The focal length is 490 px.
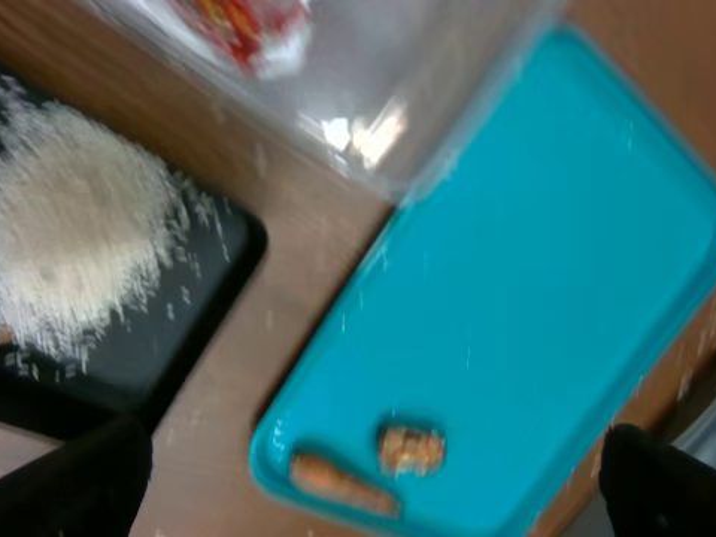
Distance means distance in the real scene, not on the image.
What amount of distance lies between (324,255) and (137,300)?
0.418 feet

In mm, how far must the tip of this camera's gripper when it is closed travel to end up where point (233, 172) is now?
257

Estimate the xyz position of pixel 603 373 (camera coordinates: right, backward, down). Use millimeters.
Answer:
(237, -455, 101)

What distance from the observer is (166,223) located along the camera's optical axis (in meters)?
0.315

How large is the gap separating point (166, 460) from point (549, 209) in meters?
0.356

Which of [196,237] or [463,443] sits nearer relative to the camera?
[196,237]

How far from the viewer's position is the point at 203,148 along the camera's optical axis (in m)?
0.310

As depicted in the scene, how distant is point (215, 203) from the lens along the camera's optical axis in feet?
1.047

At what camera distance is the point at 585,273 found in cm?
41.4

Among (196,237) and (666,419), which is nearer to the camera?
(196,237)

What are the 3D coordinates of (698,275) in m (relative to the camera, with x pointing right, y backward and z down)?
(0.322, -0.441, 0.006)

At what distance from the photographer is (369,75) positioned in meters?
0.320

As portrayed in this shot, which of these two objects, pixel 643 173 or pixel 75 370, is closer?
pixel 75 370

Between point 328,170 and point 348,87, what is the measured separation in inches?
2.20

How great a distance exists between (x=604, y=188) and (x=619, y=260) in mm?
70

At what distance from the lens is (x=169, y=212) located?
12.34 inches

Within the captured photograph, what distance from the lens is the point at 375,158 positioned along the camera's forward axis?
338 mm

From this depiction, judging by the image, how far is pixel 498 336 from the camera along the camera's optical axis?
0.410 m

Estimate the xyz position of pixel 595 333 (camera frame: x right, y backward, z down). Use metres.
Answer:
(0.220, -0.438, 0.060)

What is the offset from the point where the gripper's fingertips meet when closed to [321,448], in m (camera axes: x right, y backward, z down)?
(-0.033, -0.303, 0.113)

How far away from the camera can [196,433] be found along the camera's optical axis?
368mm

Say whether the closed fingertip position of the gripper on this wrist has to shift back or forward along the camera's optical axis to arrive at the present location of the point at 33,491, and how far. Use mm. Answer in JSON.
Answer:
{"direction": "back", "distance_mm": 29}

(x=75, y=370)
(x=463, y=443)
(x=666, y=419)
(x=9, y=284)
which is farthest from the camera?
(x=666, y=419)

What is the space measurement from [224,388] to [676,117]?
427 millimetres

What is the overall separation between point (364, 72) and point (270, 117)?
0.069m

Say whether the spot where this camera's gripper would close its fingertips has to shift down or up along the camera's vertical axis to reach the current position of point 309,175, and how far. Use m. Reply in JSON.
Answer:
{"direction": "up", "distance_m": 0.097}

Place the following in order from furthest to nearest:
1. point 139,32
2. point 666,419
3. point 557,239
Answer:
point 666,419 > point 557,239 > point 139,32
